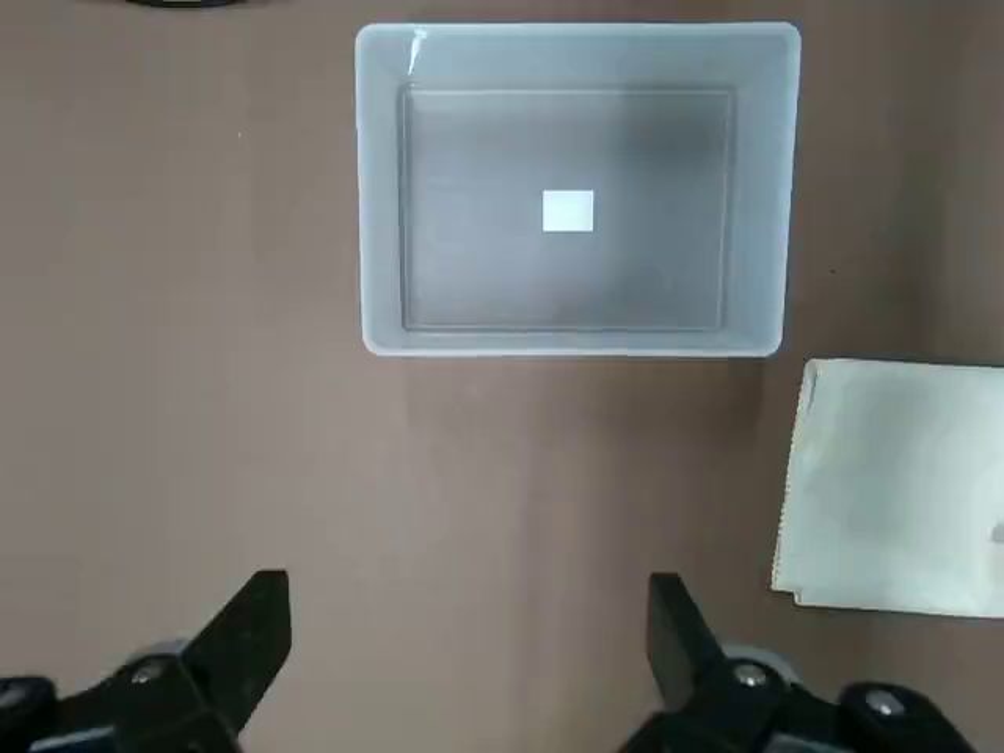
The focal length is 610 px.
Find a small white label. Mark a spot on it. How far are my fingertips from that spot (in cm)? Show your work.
Where the fingertips would meet: pixel (472, 582), depth: about 15.6 cm
Small white label: pixel (568, 210), depth: about 55.5 cm
Forward = object depth - fingertip depth = 55.5 - 15.6 = 39.9 cm
Right of the fingertips: about 6.7 cm
Down from the fingertips: about -21.0 cm
Total distance = sqrt(forward^2 + right^2 + down^2) = sqrt(39.9^2 + 6.7^2 + (-21.0)^2) = 45.6 cm
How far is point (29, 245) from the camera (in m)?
0.564
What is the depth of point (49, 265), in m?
0.566
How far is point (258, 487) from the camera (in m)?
0.593
